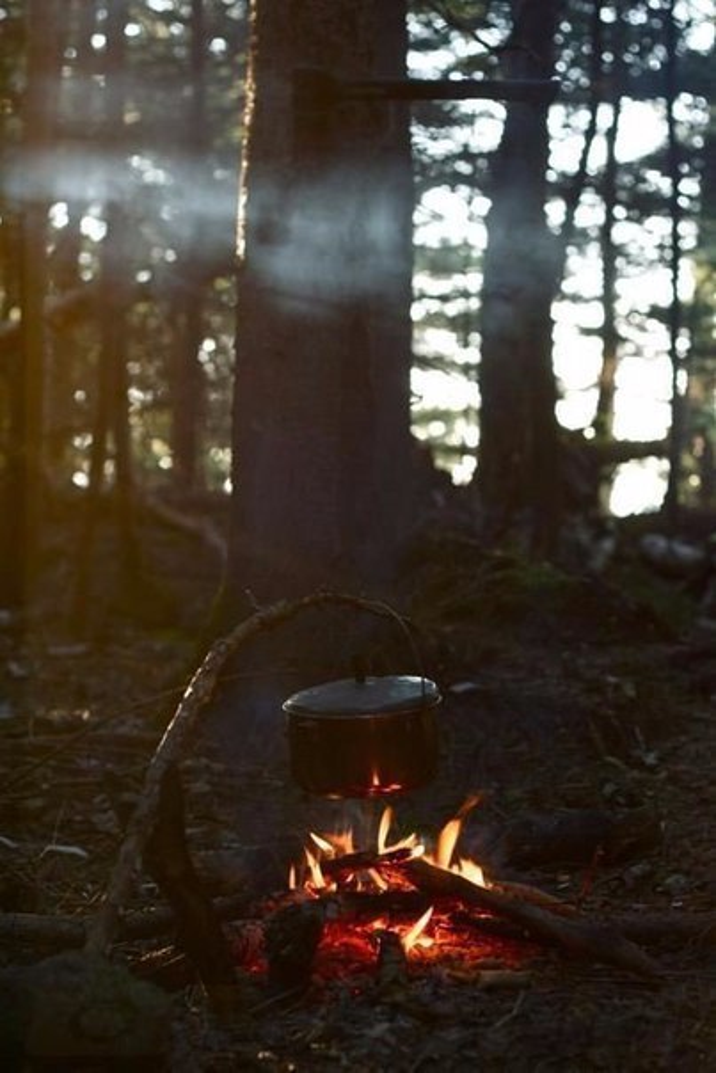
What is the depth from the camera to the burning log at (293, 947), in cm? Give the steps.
Edges: (295, 901), (294, 990)
Real span across the view ≈ 30.5 cm
Apparent span = √((295 - 294)² + (990 - 901)²) = 89 px
Focal length ≈ 1350 px
Distance from the camera = focal length × real span / apparent span = 1350 × 30.5 / 89 = 462.6 cm
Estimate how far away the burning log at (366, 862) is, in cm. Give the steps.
Edges: (322, 871), (410, 851)
Real span across the view ≈ 35.5 cm
Apparent span = √((410 - 322)² + (871 - 851)²) = 90 px
Distance from the camera = focal length × real span / apparent span = 1350 × 35.5 / 90 = 532.5 cm
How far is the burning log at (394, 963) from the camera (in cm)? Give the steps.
Edges: (392, 931), (391, 997)
Real span across the view ≈ 23.1 cm
Apparent span = √((392 - 391)² + (997 - 931)²) = 66 px
Distance from the camera = focal length × real span / apparent span = 1350 × 23.1 / 66 = 472.5 cm
